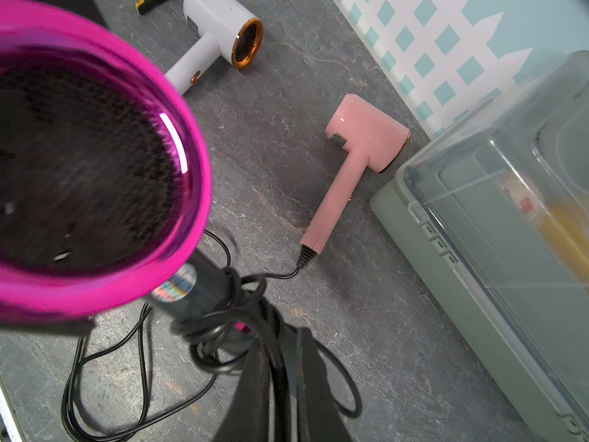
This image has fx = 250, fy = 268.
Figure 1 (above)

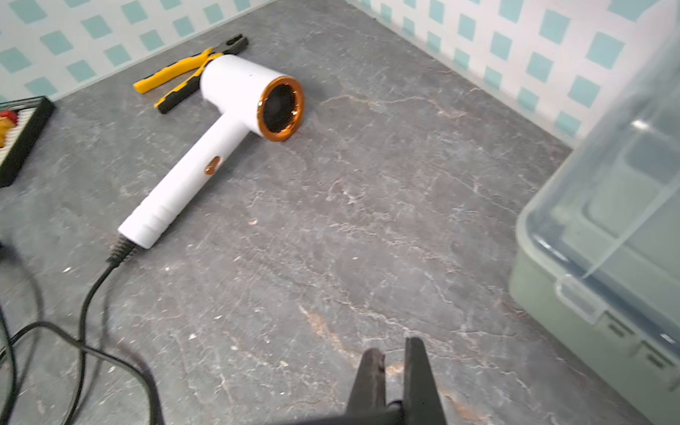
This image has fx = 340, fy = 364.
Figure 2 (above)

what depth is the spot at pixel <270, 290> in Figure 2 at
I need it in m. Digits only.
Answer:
0.342
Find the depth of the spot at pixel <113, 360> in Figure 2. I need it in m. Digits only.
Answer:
0.322
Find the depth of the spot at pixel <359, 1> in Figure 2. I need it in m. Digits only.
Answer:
0.623
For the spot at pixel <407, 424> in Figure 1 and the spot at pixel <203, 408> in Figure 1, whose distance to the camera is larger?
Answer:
spot at pixel <407, 424> in Figure 1
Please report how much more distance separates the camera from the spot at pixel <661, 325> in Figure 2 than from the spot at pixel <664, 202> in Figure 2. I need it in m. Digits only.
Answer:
0.031
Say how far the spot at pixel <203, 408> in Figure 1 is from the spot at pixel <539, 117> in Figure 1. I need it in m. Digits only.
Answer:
0.457
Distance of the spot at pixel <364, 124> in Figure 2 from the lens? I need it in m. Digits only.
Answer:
0.434
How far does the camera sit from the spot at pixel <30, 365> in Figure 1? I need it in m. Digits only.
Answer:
0.273
